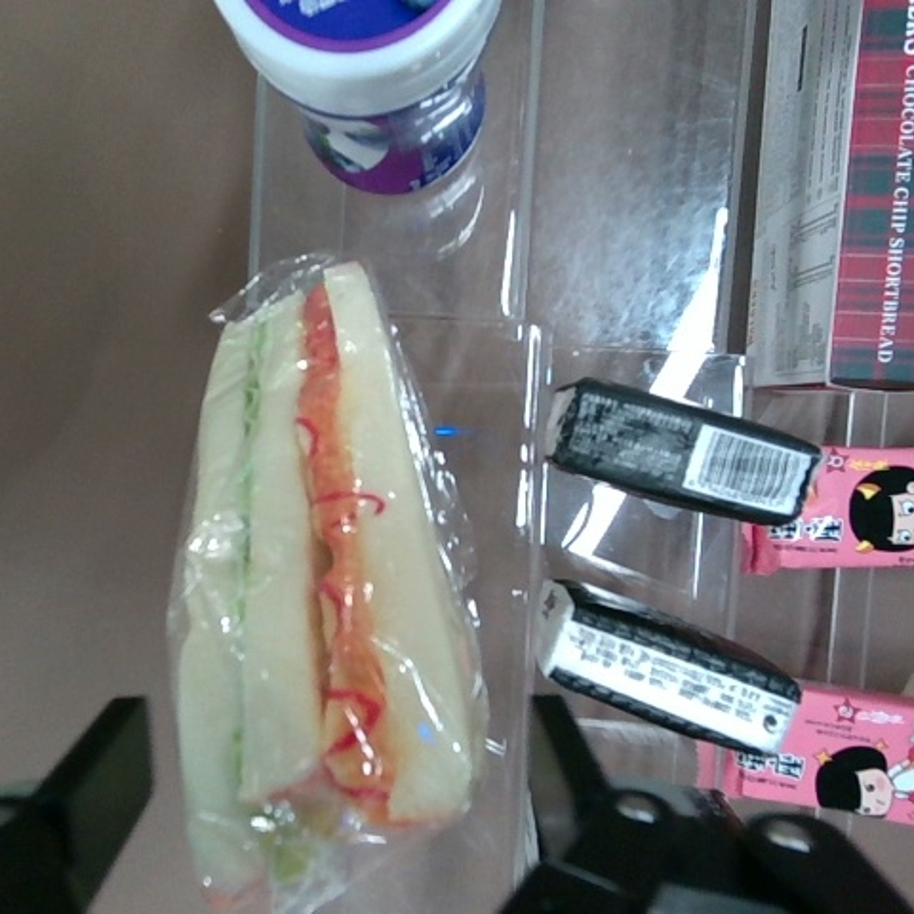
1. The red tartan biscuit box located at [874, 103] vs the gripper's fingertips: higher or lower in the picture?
higher
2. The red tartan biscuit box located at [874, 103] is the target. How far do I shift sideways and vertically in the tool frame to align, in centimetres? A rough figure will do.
16 centimetres right and 16 centimetres up
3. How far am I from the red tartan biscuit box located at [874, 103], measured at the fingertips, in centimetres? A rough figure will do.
roughly 25 centimetres
